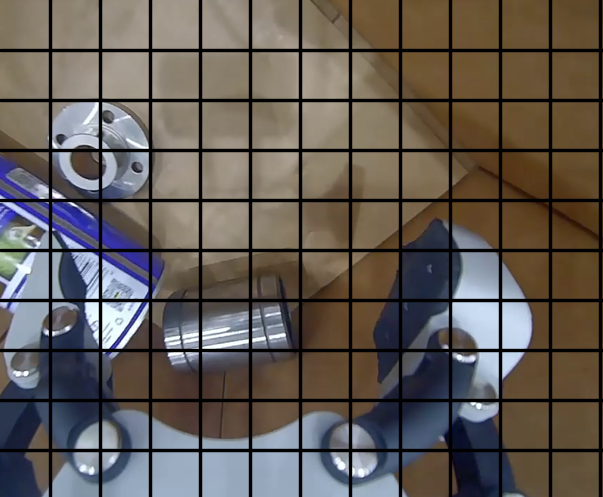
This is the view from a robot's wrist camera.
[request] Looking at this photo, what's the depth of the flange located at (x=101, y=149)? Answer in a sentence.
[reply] Its depth is about 148 millimeters.
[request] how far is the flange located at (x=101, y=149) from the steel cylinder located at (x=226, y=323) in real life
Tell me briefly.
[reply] Around 112 millimeters.
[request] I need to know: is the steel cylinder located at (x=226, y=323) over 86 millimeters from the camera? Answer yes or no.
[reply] Yes.
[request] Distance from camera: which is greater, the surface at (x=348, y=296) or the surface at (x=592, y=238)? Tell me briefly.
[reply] The surface at (x=348, y=296).
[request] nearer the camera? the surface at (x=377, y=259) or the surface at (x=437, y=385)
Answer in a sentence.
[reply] The nearer one is the surface at (x=437, y=385).
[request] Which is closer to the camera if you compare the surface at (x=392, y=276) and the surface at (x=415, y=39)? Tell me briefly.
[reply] The surface at (x=415, y=39), I think.
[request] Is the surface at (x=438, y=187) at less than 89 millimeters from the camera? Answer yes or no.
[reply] No.
